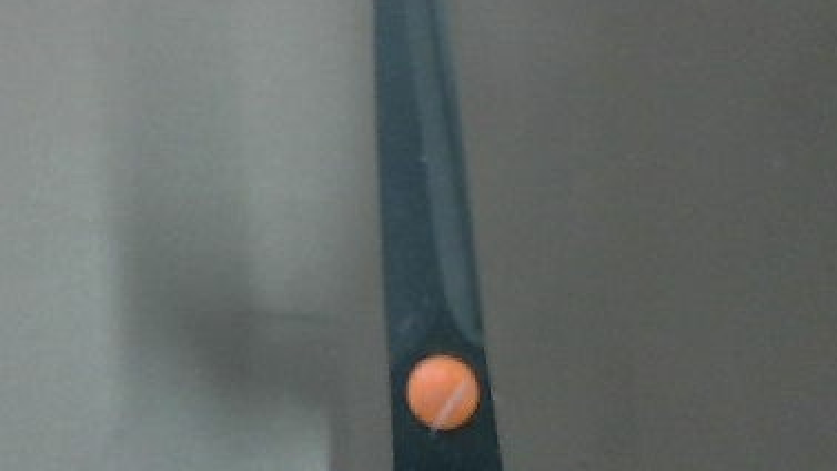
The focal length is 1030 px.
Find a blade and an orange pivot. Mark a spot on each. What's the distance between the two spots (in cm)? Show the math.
Blade: at (447, 469), depth: about 14.4 cm
Orange pivot: at (440, 389), depth: about 14.6 cm
Gap across the image: about 1.1 cm
Depth gap = 14.6 - 14.4 = 0.2 cm
Distance = sqrt(gap across the image^2 + depth gap^2) = sqrt(1.1^2 + 0.2^2) = 1.1 cm
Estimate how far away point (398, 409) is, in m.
0.147
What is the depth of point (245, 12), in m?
0.176
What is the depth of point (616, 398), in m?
0.179
